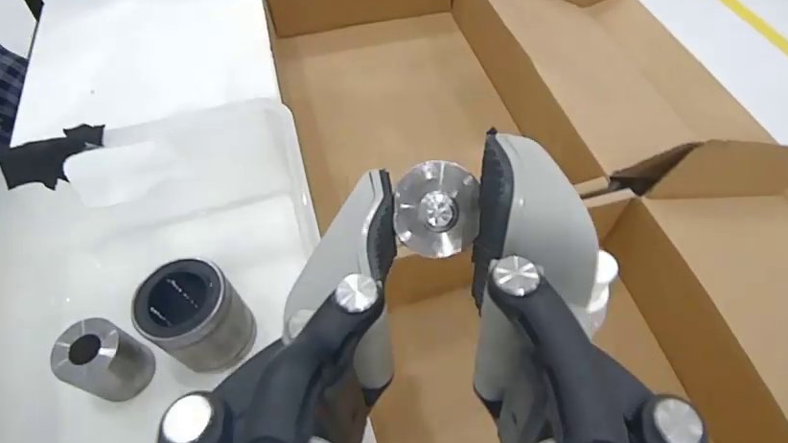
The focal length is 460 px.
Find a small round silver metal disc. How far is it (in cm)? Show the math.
Location: (436, 196)
Edges: (435, 160), (435, 257)
Size in the image = 257 − 160 = 97 px
Real size ≈ 2.8 cm
Depth = focal length × real size / size in the image = 460 × 2.8 / 97 = 13.3 cm
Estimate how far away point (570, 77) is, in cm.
42.6
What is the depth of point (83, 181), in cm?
30.3
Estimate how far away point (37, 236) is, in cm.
31.0
